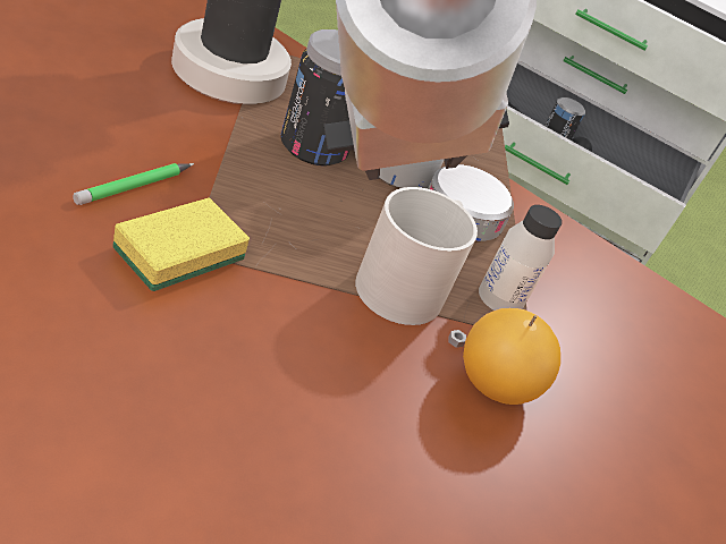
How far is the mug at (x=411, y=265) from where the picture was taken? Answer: 638 millimetres
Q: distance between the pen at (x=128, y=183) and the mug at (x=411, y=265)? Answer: 250 millimetres
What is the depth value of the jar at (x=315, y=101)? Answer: 761 millimetres
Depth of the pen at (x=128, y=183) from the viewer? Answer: 698 millimetres
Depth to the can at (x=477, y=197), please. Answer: 786 millimetres
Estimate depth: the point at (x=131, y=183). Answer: 699 millimetres
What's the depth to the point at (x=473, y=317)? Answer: 709 millimetres
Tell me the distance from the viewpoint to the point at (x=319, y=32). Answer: 765 millimetres
